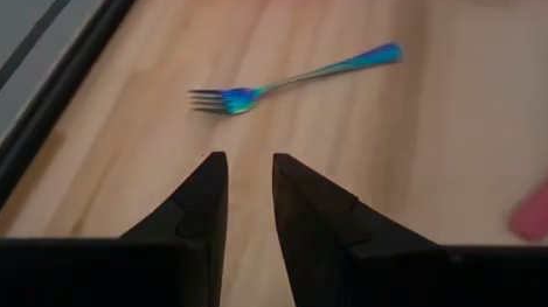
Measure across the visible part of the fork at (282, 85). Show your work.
Real size ≈ 17.3 cm
Opposite edges: (193, 107), (399, 58)
Apparent size = √((399 - 193)² + (107 - 58)²) = 212 px
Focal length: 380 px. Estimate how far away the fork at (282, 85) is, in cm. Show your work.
Depth = focal length · real size / apparent size = 380 · 17.3 / 212 = 31.0 cm
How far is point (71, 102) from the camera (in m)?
0.33
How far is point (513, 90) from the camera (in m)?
0.28
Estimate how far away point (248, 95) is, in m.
0.30
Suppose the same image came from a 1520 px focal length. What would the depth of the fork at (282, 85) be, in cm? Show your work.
Depth = focal length · real size / apparent size = 1520 · 17.3 / 212 = 124.0 cm
